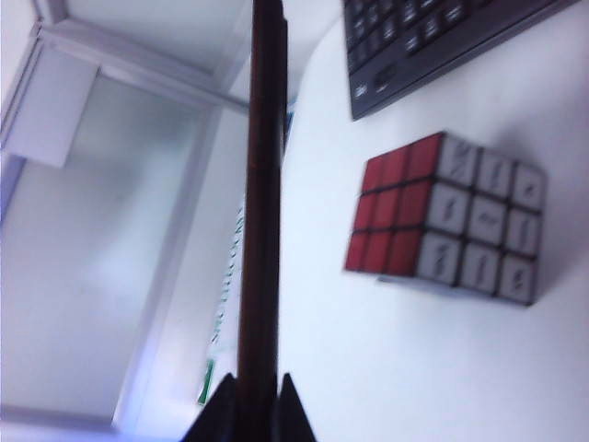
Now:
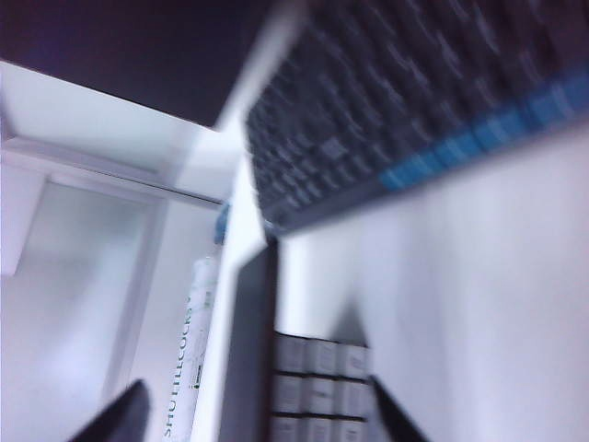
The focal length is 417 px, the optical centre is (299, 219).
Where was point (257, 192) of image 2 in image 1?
[347, 56]
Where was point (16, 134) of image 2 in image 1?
[68, 15]
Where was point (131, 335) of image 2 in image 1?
[177, 245]
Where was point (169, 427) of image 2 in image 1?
[214, 337]
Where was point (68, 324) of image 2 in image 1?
[114, 227]
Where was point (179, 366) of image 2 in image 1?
[227, 277]
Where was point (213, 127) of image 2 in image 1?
out of view
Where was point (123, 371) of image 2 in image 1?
[168, 280]
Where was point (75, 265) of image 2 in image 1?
[123, 167]
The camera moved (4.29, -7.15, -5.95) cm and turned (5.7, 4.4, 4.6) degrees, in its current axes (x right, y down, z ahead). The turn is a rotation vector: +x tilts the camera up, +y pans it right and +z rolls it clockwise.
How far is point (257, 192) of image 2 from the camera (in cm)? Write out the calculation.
Match in image 1: (347, 56)
Lens distortion: small
Without the rotation = (347, 56) rotated by (-5.7, -4.4, -4.6) degrees = (303, 101)
Parallax in y = 101 - 192 = -91 px
Pixels from centre = 101 - 219 = -118 px
Depth = (focal length * move down - pixels from centre * move ahead) / parallax = (417 * (-7.15) - (-118) * (-5.95)) / (-91) = (-2981.55 - 702.1) / (-91) = -3683.65 / (-91) = 40.5 cm
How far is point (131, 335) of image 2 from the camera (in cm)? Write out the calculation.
Match in image 1: (177, 245)
Lens distortion: small
Without the rotation = (177, 245) rotated by (-5.7, -4.4, -4.6) degrees = (144, 300)
Parallax in y = 300 - 335 = -35 px
Pixels from centre = 300 - 219 = 81 px
Depth = (focal length * move down - pixels from centre * move ahead) / parallax = (417 * (-7.15) - 81 * (-5.95)) / (-35) = (-2981.55 - (-481.95)) / (-35) = -2499.6 / (-35) = 71.4 cm
